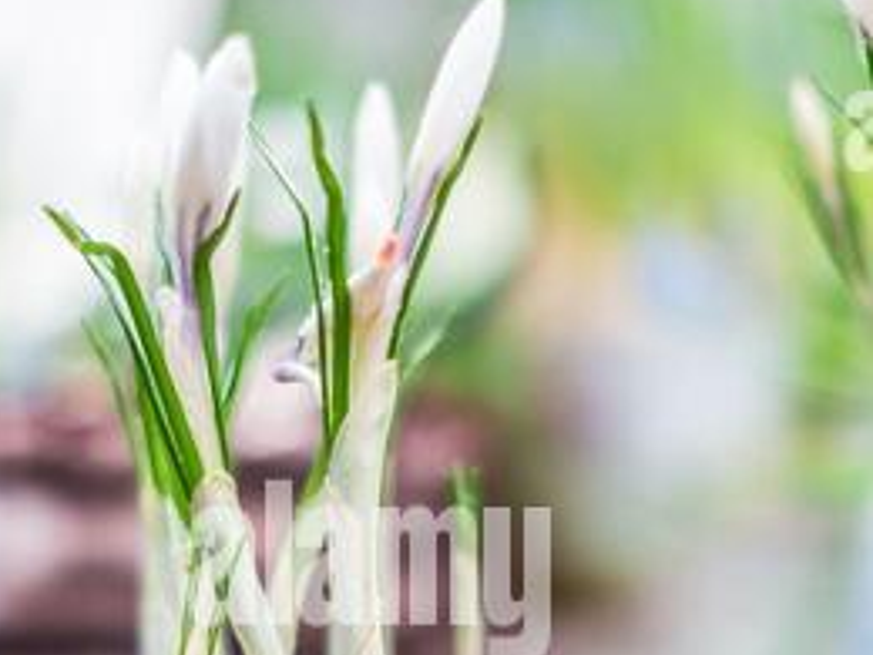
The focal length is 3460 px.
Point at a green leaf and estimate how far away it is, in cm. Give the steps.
Location: (334, 270)
Edges: (310, 105), (337, 428)
Size in pixels = sqrt((337 - 310)^2 + (428 - 105)^2) = 324 px
Real size: about 5.2 cm
Depth = focal length * real size / size in pixels = 3460 * 5.2 / 324 = 55.5 cm
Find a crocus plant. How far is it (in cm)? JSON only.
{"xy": [334, 508], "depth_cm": 58.0}
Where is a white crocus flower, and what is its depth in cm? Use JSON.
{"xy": [451, 109], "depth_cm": 56.2}
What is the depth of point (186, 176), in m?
0.555
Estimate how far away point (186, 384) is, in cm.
57.2
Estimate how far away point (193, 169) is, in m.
0.554
